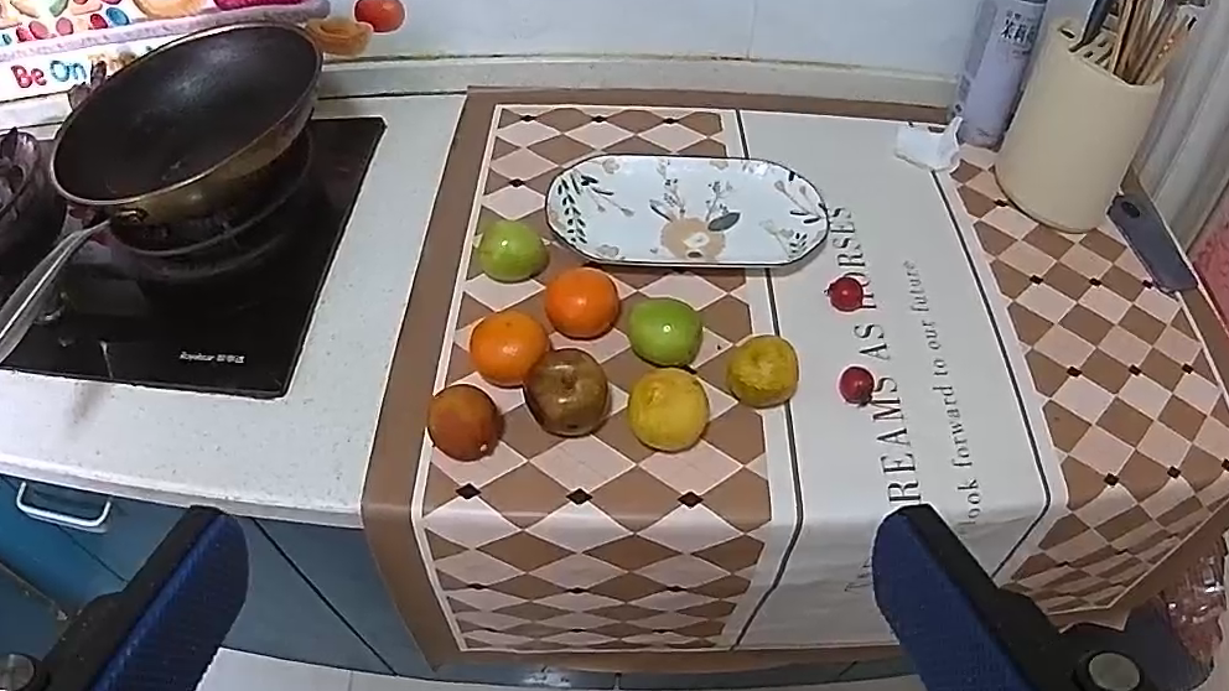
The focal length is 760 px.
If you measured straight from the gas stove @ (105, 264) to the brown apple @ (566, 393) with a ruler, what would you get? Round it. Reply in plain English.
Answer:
The 3D distance between the gas stove and the brown apple @ (566, 393) comes to 0.55 metres.
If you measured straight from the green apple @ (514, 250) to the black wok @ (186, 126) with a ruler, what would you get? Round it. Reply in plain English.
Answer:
The 3D distance between the green apple @ (514, 250) and the black wok comes to 0.43 metres.
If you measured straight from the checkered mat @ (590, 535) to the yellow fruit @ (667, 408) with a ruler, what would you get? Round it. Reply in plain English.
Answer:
The 3D distance between the checkered mat and the yellow fruit comes to 0.11 metres.
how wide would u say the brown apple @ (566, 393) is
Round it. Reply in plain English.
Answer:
The brown apple @ (566, 393) measures 0.06 metres across.
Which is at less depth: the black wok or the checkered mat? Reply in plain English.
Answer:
Of the black wok and the checkered mat, the lower depth value goes to the checkered mat.
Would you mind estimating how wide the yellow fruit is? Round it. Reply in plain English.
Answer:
From the image, the width of the yellow fruit is estimated at 0.06 metres.
